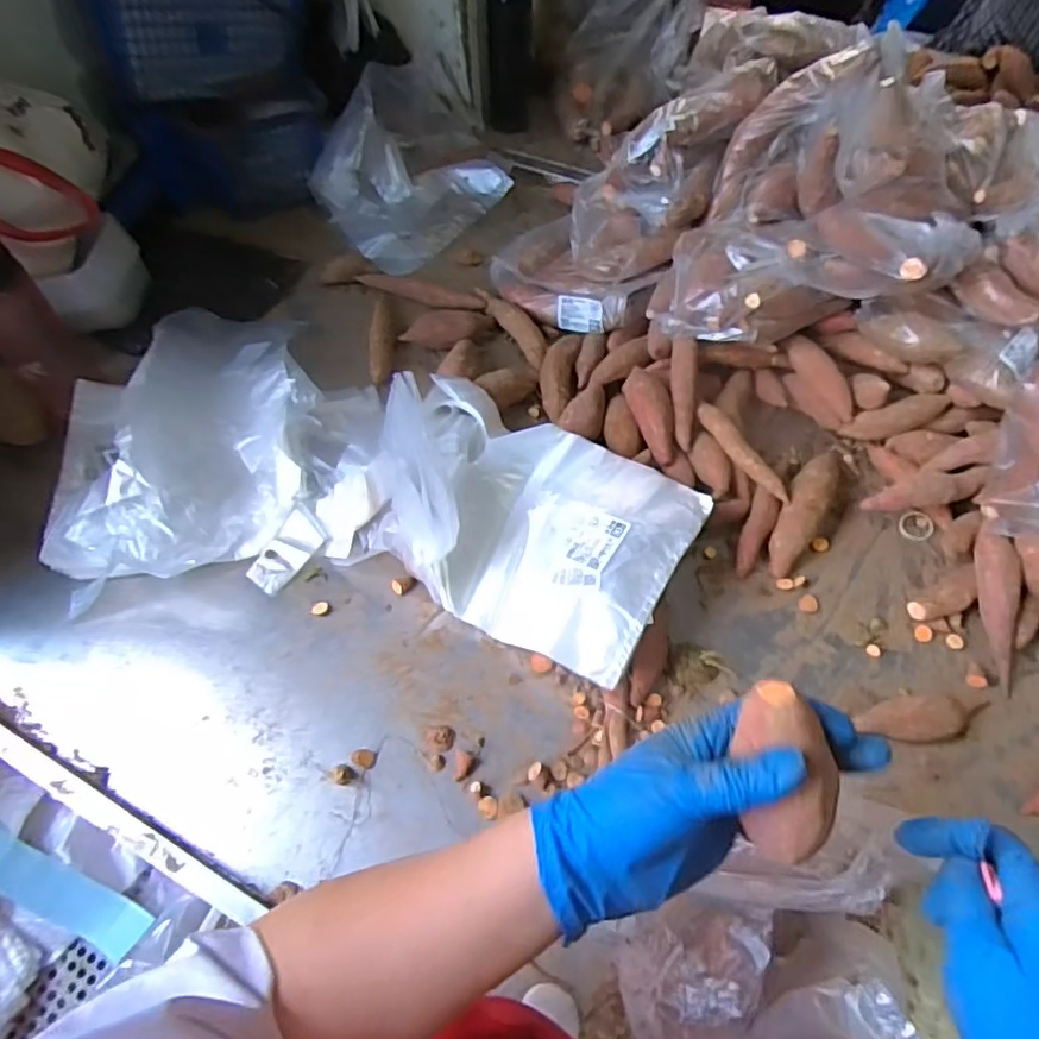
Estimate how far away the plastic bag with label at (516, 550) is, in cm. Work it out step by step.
Edges: (386, 399), (691, 546)
Real size ≈ 31.7 cm
Size in the image = sqrt((691 - 386)^2 + (546 - 399)^2) = 339 px
Focal length ≈ 680 px
Depth = focal length * real size / size in the image = 680 * 31.7 / 339 = 63.6 cm
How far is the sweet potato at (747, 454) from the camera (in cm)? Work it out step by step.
Edges: (700, 404), (784, 504)
Real size ≈ 13.2 cm
Size in the image = sqrt((784 - 700)^2 + (504 - 404)^2) = 131 px
Depth = focal length * real size / size in the image = 680 * 13.2 / 131 = 68.5 cm
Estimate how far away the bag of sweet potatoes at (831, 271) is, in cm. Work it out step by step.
Edges: (673, 283), (979, 252)
Real size ≈ 30.2 cm
Size in the image = sqrt((979 - 673)^2 + (283 - 252)^2) = 308 px
Depth = focal length * real size / size in the image = 680 * 30.2 / 308 = 66.7 cm
